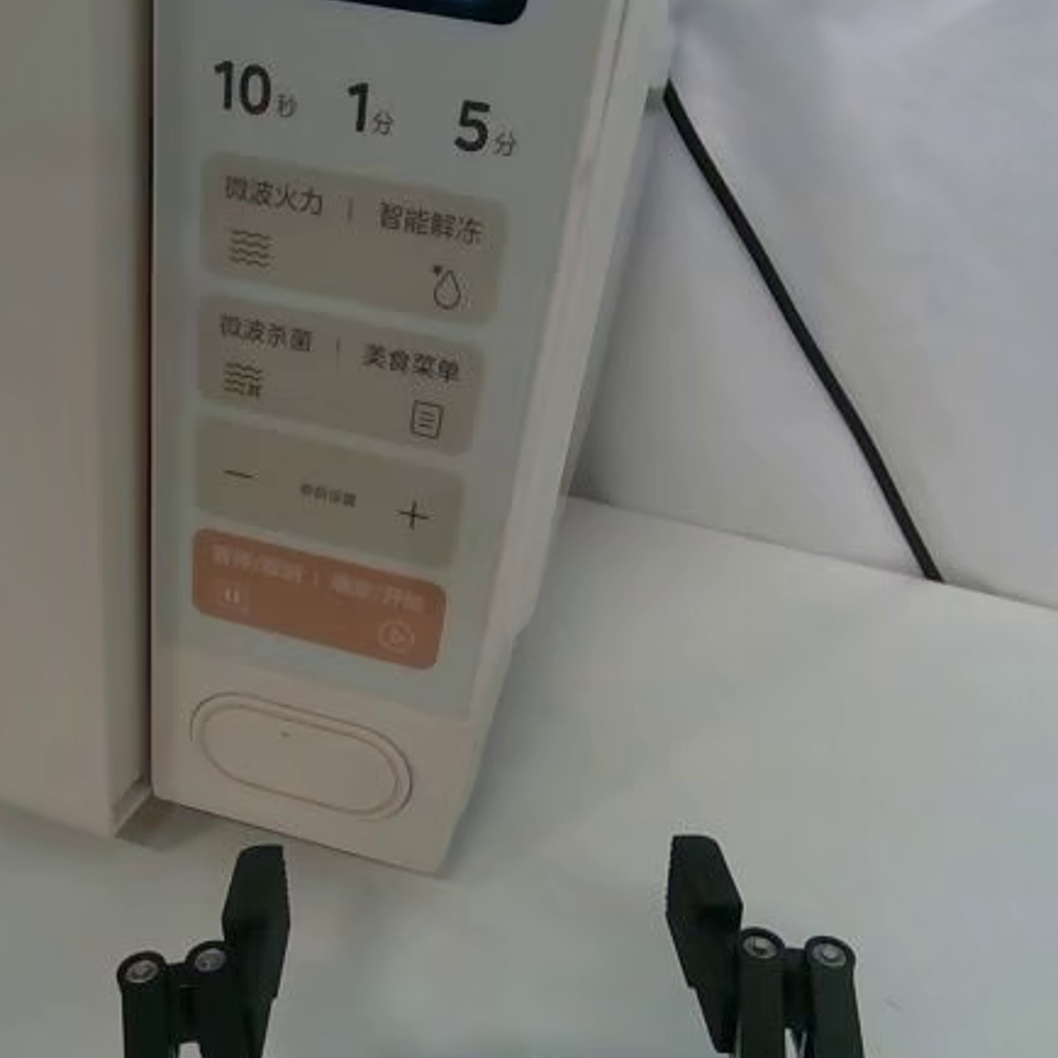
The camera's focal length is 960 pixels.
Q1. In the real world, how long is the button at x=340, y=766? Round it.
A1. Maybe 2 inches.

